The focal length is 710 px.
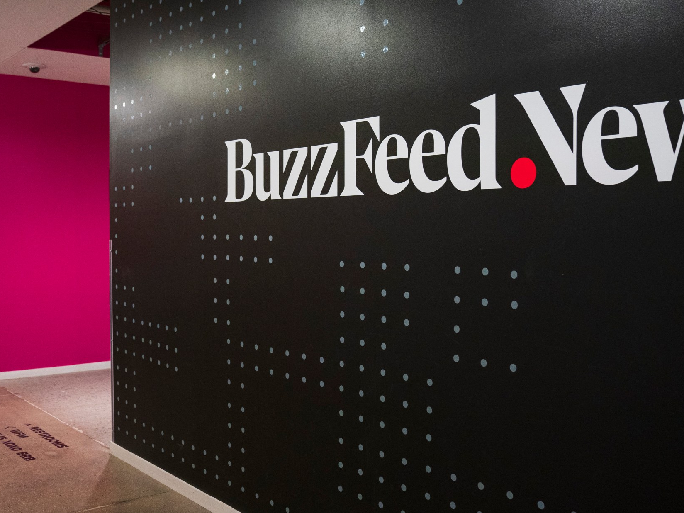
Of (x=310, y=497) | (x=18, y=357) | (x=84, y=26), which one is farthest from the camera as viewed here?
(x=18, y=357)

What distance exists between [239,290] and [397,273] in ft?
3.27

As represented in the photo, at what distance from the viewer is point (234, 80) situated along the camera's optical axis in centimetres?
324

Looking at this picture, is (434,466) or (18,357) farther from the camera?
(18,357)

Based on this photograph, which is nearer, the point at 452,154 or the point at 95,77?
the point at 452,154

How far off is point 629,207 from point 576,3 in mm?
580

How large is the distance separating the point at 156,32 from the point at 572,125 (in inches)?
101

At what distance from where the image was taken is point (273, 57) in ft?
9.89

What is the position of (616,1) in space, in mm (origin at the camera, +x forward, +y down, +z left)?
(1893, -665, -712)

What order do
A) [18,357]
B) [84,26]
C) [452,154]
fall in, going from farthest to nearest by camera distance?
[18,357] → [84,26] → [452,154]

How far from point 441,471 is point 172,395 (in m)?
1.85

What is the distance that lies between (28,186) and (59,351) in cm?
164

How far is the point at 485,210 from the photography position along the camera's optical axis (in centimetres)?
222

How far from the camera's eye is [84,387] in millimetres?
6184

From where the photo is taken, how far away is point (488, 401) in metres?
2.23

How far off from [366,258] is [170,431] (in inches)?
70.9

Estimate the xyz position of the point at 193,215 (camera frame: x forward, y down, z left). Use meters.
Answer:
(3.53, -0.21, 0.75)

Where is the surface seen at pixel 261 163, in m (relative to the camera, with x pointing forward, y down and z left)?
(3.08, -0.41, 0.35)

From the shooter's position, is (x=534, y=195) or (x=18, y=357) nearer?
(x=534, y=195)

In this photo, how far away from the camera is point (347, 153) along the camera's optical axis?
2.68 m

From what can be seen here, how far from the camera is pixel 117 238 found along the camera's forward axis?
4243mm

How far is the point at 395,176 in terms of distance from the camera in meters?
2.50

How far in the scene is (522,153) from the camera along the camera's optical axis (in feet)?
6.92
